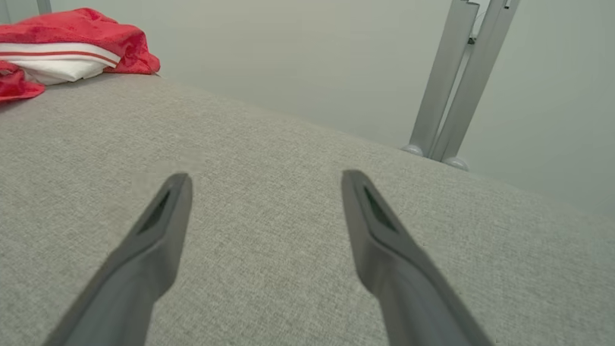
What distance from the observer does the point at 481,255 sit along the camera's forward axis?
233 mm

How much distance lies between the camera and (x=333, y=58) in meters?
0.634

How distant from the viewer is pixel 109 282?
0.070 meters

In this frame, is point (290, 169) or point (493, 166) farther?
point (493, 166)

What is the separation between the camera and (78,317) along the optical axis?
0.061 meters

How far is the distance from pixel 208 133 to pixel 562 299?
25.7cm

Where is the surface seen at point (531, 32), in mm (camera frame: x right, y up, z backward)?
(288, 182, -512)

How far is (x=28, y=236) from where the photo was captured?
0.614 feet

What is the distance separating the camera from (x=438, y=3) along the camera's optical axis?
1.764 feet

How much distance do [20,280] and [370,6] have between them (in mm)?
561

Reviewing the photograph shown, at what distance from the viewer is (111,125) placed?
0.301 m

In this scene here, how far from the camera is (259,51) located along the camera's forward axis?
687mm

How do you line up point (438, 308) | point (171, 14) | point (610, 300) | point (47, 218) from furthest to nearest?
1. point (171, 14)
2. point (610, 300)
3. point (47, 218)
4. point (438, 308)

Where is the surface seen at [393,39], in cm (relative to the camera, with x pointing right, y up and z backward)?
(13.0, 20.4, -58.3)

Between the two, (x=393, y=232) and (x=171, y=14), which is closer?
(x=393, y=232)

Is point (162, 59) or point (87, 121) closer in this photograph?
point (87, 121)

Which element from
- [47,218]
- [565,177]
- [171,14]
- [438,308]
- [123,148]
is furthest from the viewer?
[171,14]

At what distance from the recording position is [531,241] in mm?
257

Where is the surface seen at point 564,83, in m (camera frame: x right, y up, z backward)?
(0.331, 0.117, -0.524)

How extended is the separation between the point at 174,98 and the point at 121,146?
0.410ft

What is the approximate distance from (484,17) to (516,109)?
0.136 meters

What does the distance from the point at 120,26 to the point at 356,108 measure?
395 millimetres

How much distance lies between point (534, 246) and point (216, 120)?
259 millimetres
